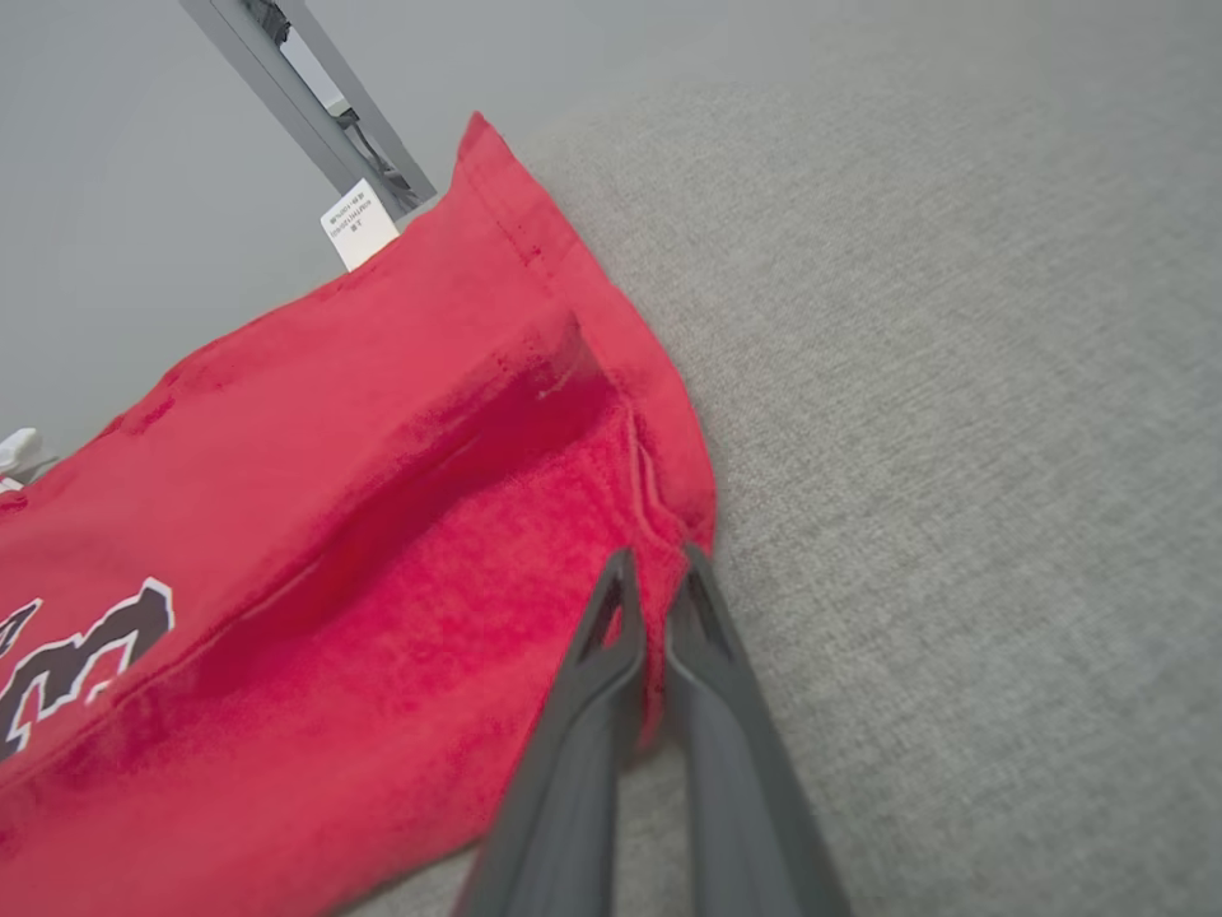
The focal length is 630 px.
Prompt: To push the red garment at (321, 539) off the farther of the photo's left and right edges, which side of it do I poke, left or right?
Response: Left.

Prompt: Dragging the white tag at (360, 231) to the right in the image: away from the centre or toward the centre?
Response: Toward the centre.

